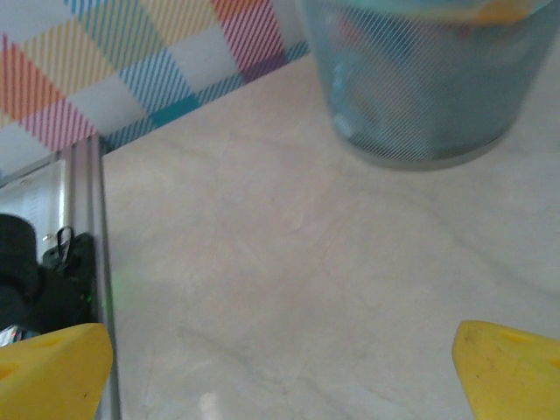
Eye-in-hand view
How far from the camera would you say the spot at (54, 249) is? It's 17.3 in away.
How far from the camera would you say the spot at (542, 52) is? It's 10.3 in away.
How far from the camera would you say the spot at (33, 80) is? It's 19.3 in away.
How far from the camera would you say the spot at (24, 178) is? It's 22.2 in away.
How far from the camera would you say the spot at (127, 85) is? It's 21.4 in away.
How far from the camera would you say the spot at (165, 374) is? It's 12.7 in away.
